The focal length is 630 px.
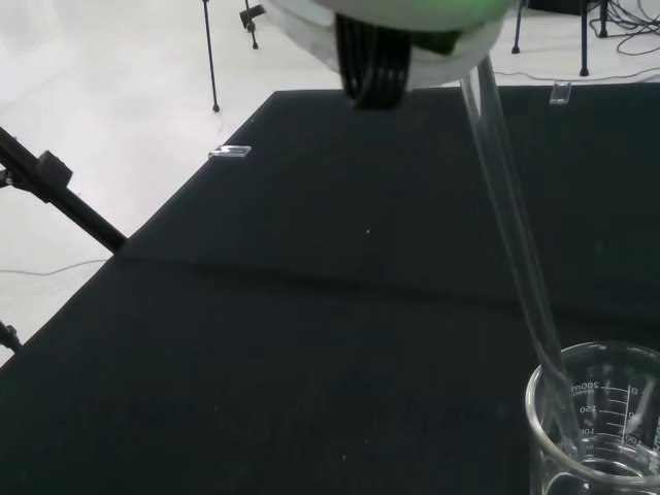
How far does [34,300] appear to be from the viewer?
71.43 inches

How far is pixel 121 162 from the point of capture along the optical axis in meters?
2.450

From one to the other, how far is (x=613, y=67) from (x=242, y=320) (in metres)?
2.235

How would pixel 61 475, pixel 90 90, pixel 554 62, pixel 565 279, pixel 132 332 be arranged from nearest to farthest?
pixel 61 475 → pixel 565 279 → pixel 132 332 → pixel 554 62 → pixel 90 90

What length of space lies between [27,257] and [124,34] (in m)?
2.131

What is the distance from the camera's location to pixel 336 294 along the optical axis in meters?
0.476

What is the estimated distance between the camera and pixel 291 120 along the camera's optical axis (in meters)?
0.731

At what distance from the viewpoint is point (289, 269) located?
512 millimetres

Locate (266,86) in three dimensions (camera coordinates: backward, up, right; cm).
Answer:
(-274.0, 70.7, -28.9)

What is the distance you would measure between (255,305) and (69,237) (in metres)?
1.754

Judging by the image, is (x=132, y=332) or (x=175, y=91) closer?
(x=132, y=332)

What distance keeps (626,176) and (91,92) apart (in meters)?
3.003

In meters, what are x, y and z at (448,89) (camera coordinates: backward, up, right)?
(-0.715, 0.181, 0.130)

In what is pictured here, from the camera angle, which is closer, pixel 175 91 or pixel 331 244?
pixel 331 244

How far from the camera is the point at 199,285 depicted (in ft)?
1.695

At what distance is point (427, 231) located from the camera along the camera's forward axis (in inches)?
20.35

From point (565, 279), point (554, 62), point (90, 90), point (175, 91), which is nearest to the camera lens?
point (565, 279)

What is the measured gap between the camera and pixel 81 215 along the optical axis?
1.909ft

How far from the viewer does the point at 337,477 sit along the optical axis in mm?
355

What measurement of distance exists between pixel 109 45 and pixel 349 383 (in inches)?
143.27

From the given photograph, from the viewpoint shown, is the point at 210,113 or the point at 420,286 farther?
the point at 210,113

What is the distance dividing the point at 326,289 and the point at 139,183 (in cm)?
195.6

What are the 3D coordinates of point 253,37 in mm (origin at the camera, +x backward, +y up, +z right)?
(-3189, 1065, -402)
